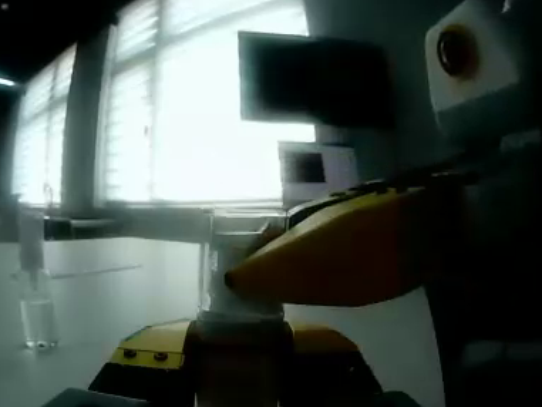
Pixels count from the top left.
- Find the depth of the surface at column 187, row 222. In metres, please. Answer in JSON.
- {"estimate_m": 1.67}
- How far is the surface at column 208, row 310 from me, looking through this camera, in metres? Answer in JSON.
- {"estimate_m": 0.09}
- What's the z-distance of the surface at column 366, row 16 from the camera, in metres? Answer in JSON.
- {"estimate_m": 1.27}
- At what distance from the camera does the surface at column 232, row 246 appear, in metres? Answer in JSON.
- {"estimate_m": 0.08}
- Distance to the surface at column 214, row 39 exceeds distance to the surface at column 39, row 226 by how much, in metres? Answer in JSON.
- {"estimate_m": 1.50}
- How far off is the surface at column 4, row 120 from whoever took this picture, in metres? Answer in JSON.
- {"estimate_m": 3.13}
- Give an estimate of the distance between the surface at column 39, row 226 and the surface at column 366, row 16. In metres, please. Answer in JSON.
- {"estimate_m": 1.60}
